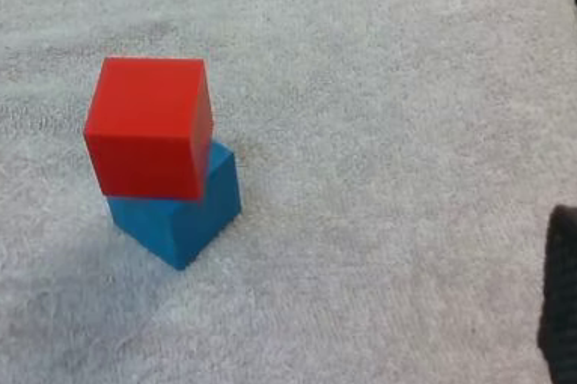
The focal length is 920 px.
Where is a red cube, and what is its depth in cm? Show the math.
Position in the image: (148, 119)
Edges: (146, 197), (150, 58)
Apparent size = √((150 − 146)² + (197 − 58)²) = 139 px
Physical size ≈ 5.3 cm
Distance from the camera = focal length × physical size / apparent size = 920 × 5.3 / 139 = 35.1 cm
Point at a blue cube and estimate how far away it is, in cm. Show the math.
Position in the image: (172, 229)
Edges: (135, 239), (237, 184)
Apparent size = √((237 − 135)² + (239 − 184)²) = 116 px
Physical size ≈ 4.9 cm
Distance from the camera = focal length × physical size / apparent size = 920 × 4.9 / 116 = 38.9 cm
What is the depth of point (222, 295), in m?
0.367
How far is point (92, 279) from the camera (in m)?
0.378
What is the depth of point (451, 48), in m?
0.449
